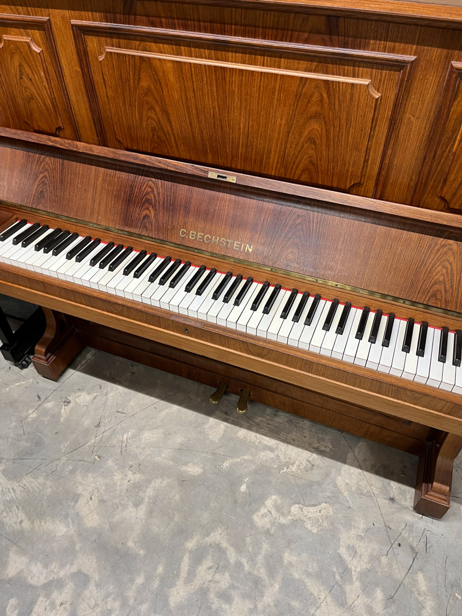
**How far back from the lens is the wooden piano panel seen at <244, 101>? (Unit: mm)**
~1006 mm

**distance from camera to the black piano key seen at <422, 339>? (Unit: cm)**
~98.1 cm

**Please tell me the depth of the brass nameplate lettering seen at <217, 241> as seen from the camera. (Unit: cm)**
~113.4 cm

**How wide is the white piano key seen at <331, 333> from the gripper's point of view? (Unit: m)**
~0.022 m

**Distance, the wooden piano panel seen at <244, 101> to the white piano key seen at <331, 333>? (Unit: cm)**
~47.3 cm

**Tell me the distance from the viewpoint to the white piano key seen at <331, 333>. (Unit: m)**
~1.012 m

